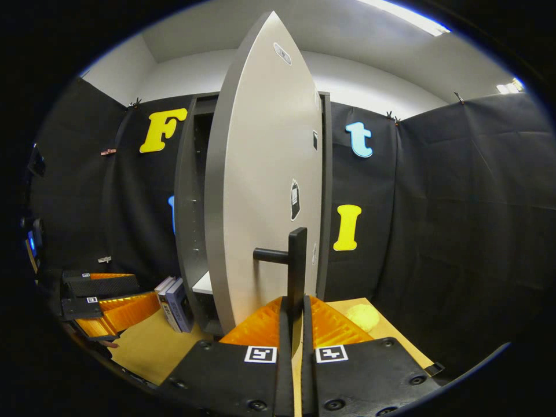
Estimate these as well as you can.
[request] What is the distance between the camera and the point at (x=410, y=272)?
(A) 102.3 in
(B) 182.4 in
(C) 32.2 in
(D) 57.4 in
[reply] (C) 32.2 in
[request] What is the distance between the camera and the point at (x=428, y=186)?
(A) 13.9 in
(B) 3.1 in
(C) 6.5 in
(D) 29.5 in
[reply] (D) 29.5 in
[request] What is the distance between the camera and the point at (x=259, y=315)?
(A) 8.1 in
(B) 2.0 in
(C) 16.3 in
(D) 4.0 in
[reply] (D) 4.0 in
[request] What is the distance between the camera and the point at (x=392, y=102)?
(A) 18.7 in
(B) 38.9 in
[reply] (B) 38.9 in
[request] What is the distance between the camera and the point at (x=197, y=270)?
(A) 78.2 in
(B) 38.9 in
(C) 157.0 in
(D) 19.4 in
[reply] (D) 19.4 in
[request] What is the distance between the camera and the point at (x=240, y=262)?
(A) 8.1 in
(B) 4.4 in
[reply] (B) 4.4 in
